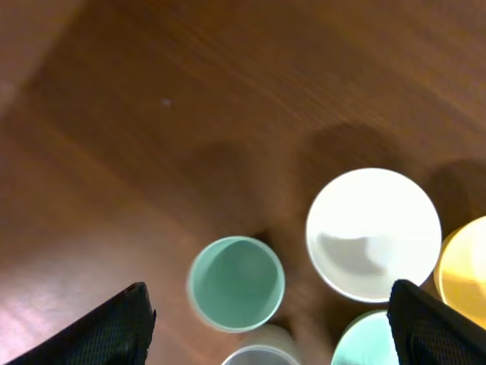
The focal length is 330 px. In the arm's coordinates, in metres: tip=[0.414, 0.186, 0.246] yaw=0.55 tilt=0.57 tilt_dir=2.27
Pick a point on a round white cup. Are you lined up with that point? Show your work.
Round white cup: at (373, 233)
Where the gripper would land: (295, 241)
Gap right in the image ≈ 0.081 m
Gap up in the image ≈ 0.010 m
Image right, in the arm's axes = (cos(yaw), sin(yaw)) = (cos(0.55), sin(0.55)) = (0.853, 0.523)
Image up, in the arm's axes = (-sin(yaw), cos(yaw)) = (-0.523, 0.853)
Move = gap right * image right + gap up * image up = 0.081 * (0.853, 0.523) + 0.010 * (-0.523, 0.853) = (0.064, 0.051) m
New position = tip + move = (0.414, 0.186) + (0.064, 0.051) = (0.478, 0.237) m
Distance to move = sqrt(0.064^2 + 0.051^2) = 0.082 m
Lined up (within 0.02 m)? 0.082 >= 0.02, so no
